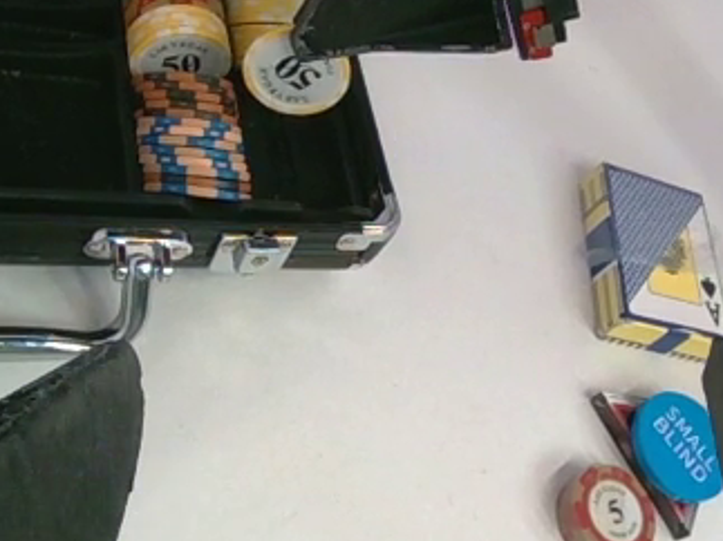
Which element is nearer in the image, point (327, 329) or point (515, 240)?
point (327, 329)

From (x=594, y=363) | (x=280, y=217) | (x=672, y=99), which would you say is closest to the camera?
(x=280, y=217)

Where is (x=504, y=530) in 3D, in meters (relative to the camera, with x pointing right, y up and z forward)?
(0.057, -0.102, 0.375)

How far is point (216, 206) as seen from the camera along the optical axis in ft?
1.13

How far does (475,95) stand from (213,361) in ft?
0.70

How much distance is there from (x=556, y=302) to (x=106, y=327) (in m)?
0.20

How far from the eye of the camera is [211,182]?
0.35 m

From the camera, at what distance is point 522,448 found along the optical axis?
397 millimetres

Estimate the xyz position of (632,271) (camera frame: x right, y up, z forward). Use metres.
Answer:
(0.128, 0.000, 0.444)

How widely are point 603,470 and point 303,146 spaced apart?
182 mm

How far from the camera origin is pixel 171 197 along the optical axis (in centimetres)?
33.8

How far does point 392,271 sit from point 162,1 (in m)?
0.14

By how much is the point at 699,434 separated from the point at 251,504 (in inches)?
8.03

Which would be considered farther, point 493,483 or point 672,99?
point 672,99

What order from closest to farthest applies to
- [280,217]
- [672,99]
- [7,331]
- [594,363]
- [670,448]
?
1. [7,331]
2. [280,217]
3. [670,448]
4. [594,363]
5. [672,99]

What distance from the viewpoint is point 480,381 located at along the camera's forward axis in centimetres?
40.5

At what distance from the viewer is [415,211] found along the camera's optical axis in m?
0.44

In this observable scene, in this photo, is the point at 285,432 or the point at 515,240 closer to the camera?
the point at 285,432

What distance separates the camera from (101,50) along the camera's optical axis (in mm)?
382

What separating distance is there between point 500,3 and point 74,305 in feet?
0.59

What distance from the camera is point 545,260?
0.46 meters

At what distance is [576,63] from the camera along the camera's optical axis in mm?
542

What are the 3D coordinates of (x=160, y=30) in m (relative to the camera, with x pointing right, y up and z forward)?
(-0.076, 0.092, 0.371)
